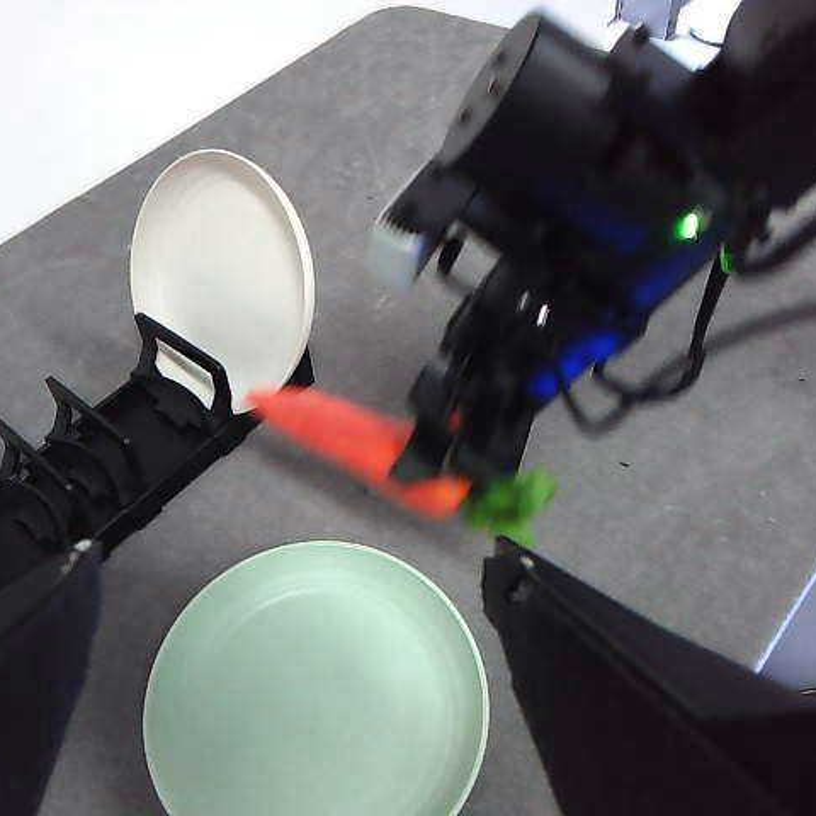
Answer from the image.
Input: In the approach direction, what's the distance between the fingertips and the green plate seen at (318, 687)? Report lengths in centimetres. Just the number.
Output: 26.7
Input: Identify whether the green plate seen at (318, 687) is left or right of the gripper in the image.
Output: right
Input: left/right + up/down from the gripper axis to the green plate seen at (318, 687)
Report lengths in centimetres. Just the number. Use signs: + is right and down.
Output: 1.4, 25.2
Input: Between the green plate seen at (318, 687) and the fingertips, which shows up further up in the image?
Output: the fingertips
